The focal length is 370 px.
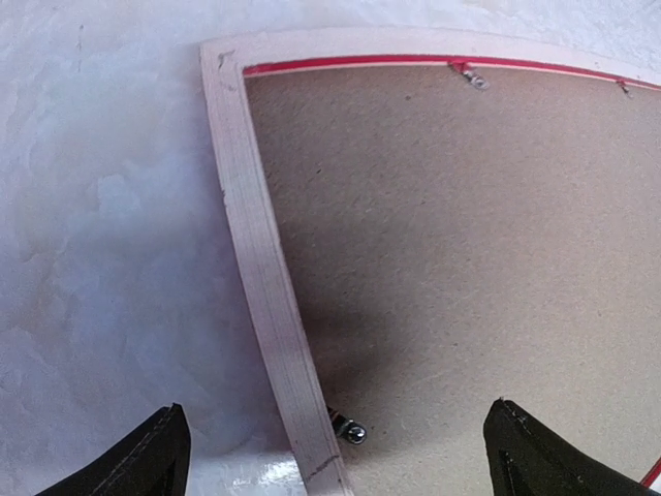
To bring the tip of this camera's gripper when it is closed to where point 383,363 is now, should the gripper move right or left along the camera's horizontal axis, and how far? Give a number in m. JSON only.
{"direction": "right", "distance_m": 0.019}

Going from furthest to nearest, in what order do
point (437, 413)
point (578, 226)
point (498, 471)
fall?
point (578, 226) > point (437, 413) > point (498, 471)

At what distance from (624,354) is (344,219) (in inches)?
7.83

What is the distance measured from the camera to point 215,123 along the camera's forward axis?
130 mm

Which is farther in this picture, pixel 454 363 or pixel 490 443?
pixel 454 363

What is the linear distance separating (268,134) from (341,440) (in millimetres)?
125

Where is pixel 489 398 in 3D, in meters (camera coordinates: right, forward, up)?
(0.072, 0.147, -0.068)

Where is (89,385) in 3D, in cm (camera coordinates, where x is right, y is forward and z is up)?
(-9.1, 11.0, -5.2)

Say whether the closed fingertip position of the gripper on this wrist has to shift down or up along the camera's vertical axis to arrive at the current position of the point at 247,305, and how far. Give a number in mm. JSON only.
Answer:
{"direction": "up", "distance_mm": 30}

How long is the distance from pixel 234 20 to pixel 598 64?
0.880ft

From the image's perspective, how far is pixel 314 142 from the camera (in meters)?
0.144

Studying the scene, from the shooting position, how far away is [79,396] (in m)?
0.108

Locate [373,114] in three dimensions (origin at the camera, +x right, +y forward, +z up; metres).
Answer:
(0.018, 0.152, 0.059)

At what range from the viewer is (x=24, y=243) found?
0.109m

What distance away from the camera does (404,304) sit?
0.143 m

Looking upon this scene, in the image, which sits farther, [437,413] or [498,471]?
[437,413]

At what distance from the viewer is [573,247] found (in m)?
0.170

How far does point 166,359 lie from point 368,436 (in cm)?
8.3

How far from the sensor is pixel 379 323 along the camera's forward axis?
140 millimetres

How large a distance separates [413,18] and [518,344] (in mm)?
177

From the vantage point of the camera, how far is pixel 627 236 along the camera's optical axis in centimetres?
18.4

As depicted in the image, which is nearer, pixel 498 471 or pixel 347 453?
pixel 498 471

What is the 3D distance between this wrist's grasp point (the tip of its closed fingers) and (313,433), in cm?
3.1

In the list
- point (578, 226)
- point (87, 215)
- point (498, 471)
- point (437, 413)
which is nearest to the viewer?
point (498, 471)

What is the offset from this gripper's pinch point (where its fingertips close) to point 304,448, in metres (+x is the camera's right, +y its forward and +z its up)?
(-0.011, 0.024, -0.022)

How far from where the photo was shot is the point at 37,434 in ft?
0.327

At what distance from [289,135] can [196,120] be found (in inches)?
1.51
